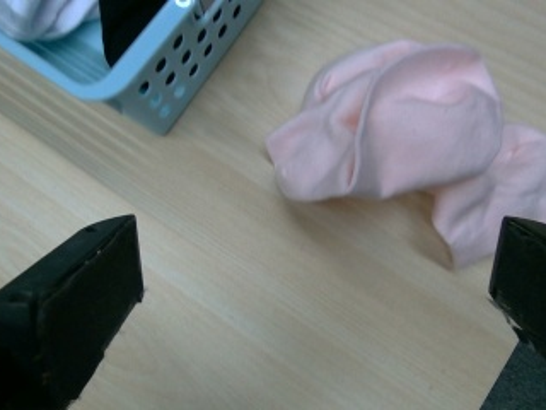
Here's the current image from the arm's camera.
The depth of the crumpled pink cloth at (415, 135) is 0.175 m.
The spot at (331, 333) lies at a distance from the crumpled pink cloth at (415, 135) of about 0.120 m.
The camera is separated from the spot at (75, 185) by 0.242 m.
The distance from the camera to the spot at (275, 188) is 0.230 m.
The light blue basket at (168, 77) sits 0.209 m from the camera.
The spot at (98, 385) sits 0.224 m from the camera.
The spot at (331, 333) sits 0.216 m from the camera.
